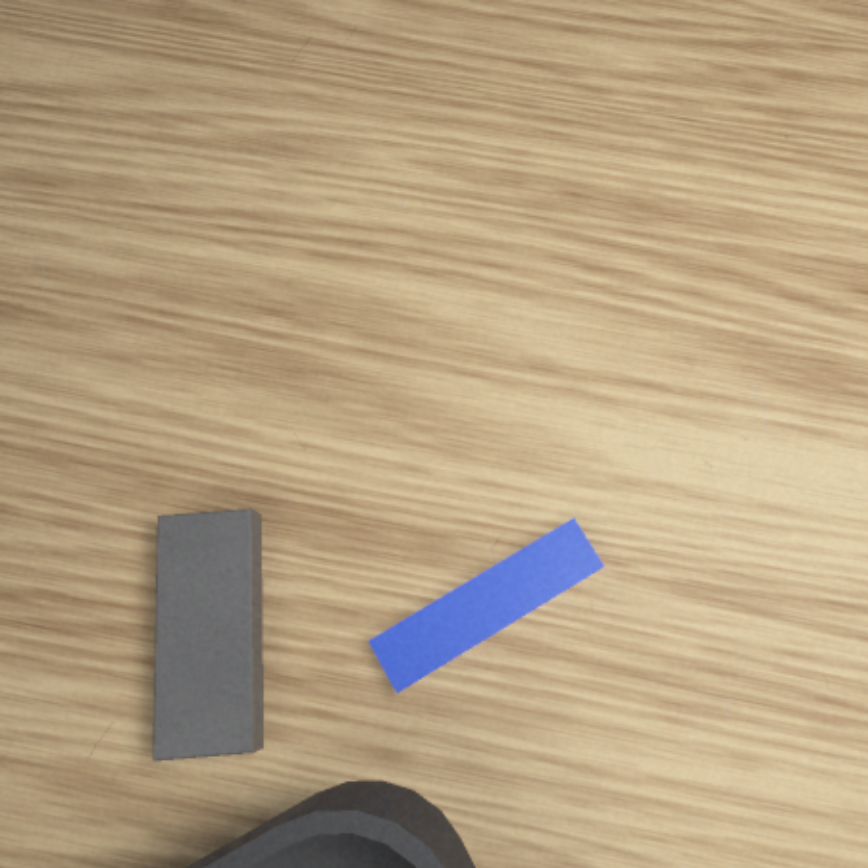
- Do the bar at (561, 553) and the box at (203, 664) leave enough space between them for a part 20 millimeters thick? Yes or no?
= yes
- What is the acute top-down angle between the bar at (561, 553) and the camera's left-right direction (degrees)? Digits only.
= 30
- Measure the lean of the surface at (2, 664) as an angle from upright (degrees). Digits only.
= 90
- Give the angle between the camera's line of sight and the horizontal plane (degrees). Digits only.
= 74
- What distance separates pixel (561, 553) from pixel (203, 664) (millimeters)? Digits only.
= 131
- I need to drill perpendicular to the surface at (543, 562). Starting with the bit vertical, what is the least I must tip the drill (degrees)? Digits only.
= 0
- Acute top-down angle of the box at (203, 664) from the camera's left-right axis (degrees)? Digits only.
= 87
